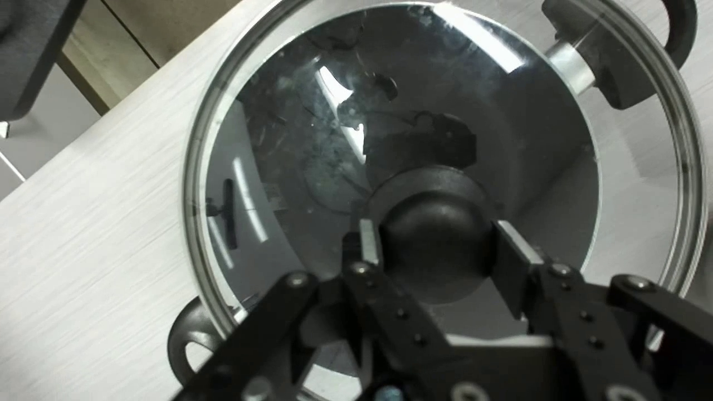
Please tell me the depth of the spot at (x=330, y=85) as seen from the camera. 22 cm.
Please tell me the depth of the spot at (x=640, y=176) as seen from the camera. 32 cm.
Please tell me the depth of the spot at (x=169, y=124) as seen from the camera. 34 cm.
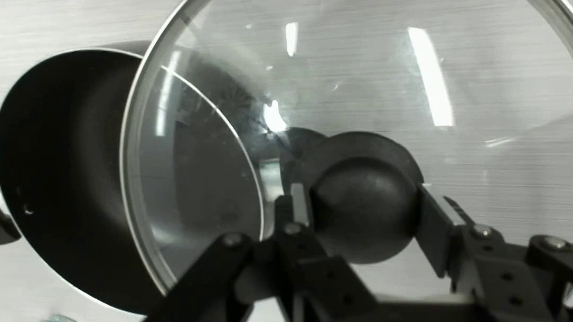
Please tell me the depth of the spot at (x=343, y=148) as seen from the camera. 16 cm.
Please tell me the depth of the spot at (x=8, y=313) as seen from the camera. 58 cm.
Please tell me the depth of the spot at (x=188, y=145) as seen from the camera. 21 cm.
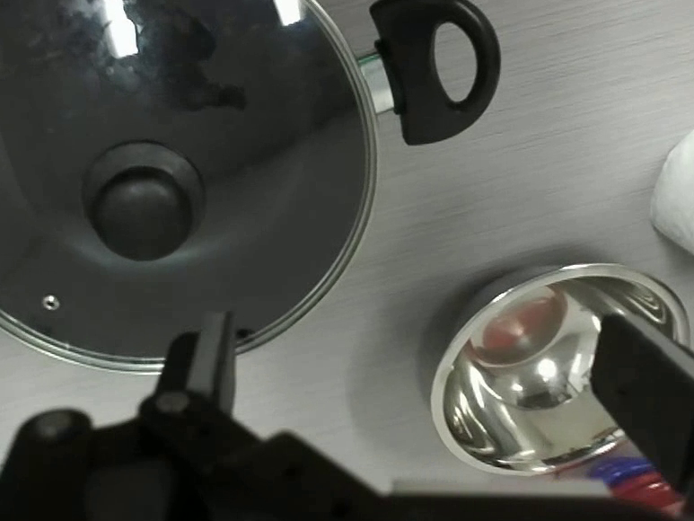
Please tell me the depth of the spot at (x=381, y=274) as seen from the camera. 48 cm.
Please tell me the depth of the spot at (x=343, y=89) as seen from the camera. 33 cm.
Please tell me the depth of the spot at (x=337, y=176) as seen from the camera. 35 cm.
